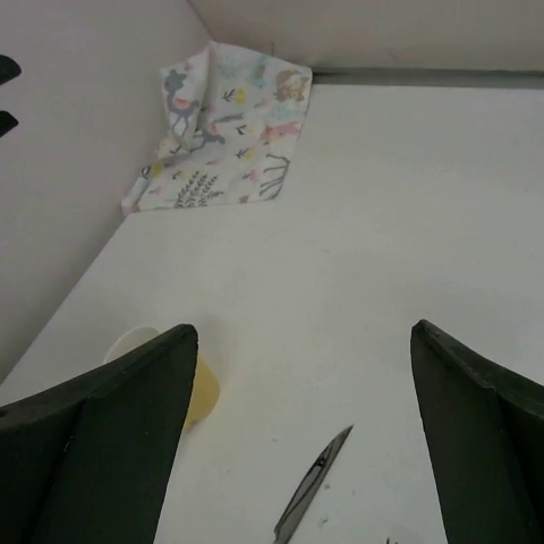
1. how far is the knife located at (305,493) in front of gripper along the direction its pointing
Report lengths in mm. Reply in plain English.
The axial distance from the jaws to the knife located at (305,493) is 23 mm.
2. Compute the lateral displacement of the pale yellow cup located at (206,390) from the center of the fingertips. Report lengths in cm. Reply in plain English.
I need to move sideways to line up with the pale yellow cup located at (206,390), and the move is 10.9 cm left.
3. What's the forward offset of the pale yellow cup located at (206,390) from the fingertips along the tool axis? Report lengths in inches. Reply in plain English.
The approach depth from the fingertips to the pale yellow cup located at (206,390) is about 4.9 in.
